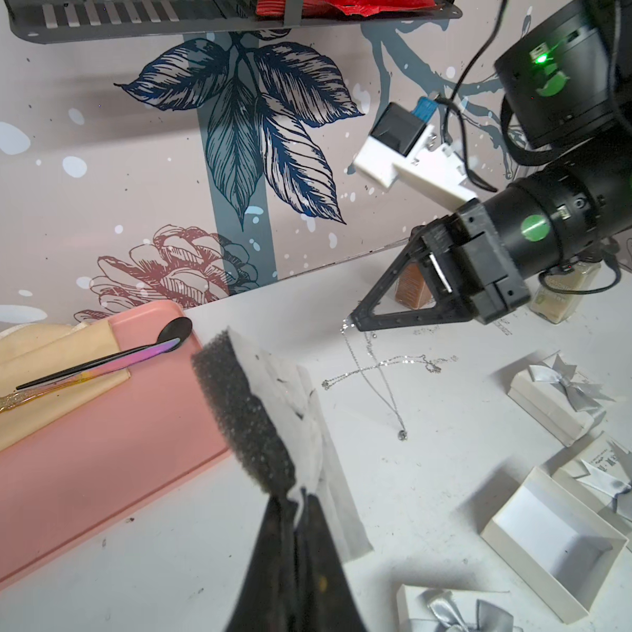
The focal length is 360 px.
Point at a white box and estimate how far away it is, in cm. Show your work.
Pixel: (561, 547)
Endpoints: (526, 582), (588, 508)
Size in pixels = √((588 − 526)² + (582 − 508)²) = 97 px
Actual size ≈ 8.2 cm
Depth = focal length × actual size / size in pixels = 360 × 8.2 / 97 = 30.4 cm
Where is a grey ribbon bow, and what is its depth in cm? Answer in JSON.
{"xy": [582, 393], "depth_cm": 35.8}
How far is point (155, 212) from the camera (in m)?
0.48
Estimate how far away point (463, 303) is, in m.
0.23
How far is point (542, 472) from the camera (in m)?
0.31
